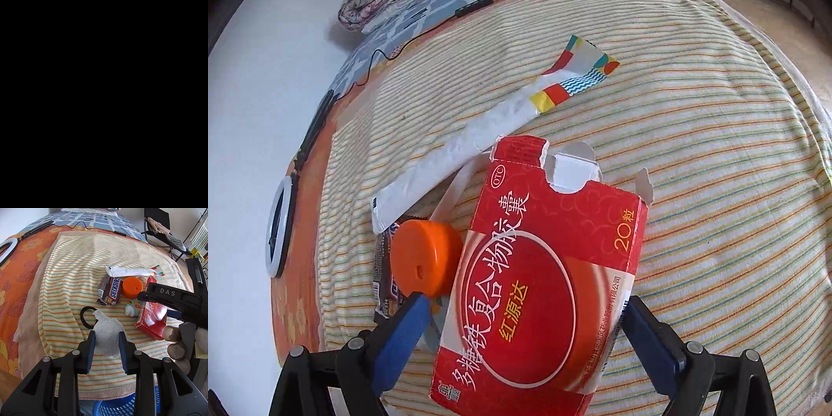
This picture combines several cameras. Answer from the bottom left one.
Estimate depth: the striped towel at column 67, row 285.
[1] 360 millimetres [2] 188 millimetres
2

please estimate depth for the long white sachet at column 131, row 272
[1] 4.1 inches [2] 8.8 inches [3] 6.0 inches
2

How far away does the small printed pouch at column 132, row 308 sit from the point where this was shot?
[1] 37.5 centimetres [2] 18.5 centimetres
2

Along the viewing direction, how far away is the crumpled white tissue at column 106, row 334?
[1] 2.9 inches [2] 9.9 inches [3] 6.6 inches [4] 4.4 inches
4

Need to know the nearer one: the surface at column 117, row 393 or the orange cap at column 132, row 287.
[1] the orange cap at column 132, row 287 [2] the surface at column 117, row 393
2

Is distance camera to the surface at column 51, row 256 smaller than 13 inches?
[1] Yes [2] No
1

